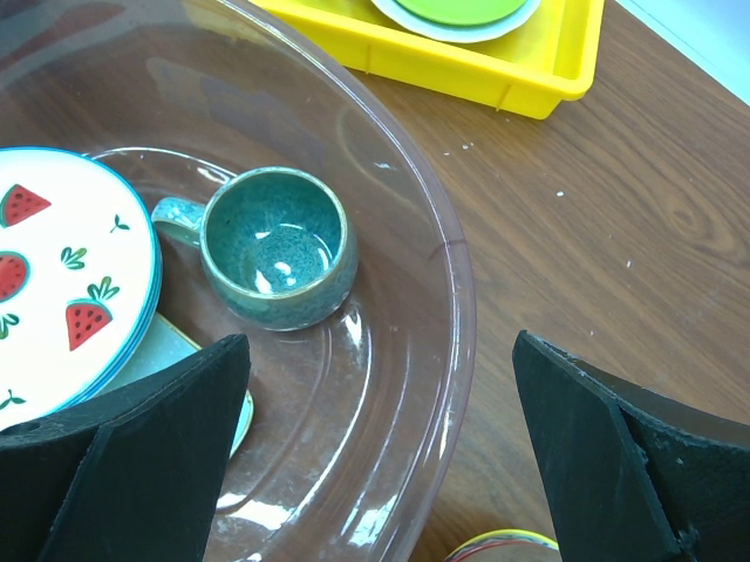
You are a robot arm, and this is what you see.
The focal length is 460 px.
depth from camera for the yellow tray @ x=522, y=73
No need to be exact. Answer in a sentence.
It's 37 cm away.
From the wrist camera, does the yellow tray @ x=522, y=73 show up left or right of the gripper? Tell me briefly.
Right, I think.
